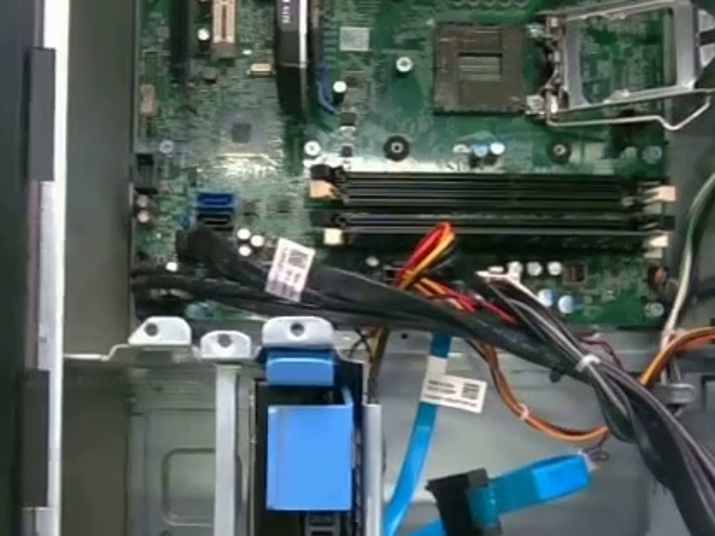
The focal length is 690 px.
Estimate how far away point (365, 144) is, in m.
0.32
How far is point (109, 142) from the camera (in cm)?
27.1
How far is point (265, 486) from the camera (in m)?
0.17
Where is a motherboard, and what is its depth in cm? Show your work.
Location: (337, 87)
Endpoints: (136, 117), (663, 133)
Apparent span = sqrt((663 - 136)^2 + (133 - 117)^2) = 527 px
Actual span ≈ 24.2 cm
Depth = focal length * actual span / apparent span = 690 * 24.2 / 527 = 31.7 cm
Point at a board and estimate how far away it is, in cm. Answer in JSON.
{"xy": [215, 134], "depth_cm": 31.4}
